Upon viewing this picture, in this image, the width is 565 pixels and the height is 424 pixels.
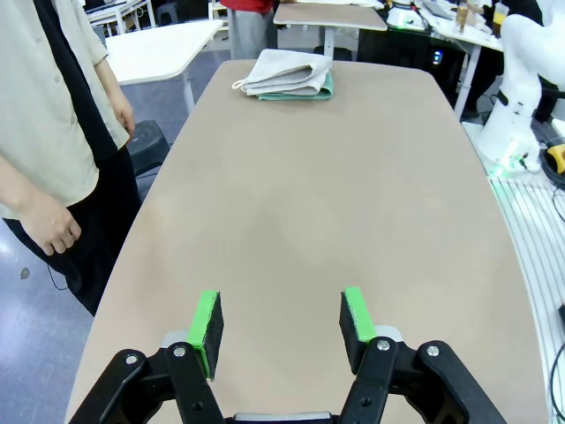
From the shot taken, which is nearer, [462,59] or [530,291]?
[530,291]

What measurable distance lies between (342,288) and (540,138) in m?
0.949

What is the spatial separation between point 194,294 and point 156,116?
2.378 m

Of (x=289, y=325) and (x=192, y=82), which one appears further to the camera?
(x=192, y=82)

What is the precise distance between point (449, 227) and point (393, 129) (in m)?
0.251

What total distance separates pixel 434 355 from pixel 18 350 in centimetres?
183.2

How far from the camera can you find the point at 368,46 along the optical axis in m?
1.860

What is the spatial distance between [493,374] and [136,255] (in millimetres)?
502

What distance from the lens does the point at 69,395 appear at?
3.362ft

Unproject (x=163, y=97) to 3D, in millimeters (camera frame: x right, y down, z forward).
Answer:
(-1042, -1072, 2583)

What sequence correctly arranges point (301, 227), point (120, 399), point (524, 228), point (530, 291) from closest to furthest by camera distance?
point (120, 399), point (301, 227), point (530, 291), point (524, 228)

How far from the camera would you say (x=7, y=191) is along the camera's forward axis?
35.8cm

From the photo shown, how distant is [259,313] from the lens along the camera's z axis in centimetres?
36.9

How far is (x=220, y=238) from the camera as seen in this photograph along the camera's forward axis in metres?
0.440

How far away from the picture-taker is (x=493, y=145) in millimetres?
705

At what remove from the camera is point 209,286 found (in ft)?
1.290

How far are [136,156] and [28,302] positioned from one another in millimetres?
1009

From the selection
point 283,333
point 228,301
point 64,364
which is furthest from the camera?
point 64,364

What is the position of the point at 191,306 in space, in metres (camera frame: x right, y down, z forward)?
(-0.111, 0.109, 0.376)

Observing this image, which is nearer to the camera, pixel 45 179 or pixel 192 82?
pixel 45 179

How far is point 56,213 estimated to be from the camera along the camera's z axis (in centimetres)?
43.1

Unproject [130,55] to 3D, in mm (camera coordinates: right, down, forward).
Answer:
(-564, -610, 999)

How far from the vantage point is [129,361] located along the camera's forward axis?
8.9 centimetres
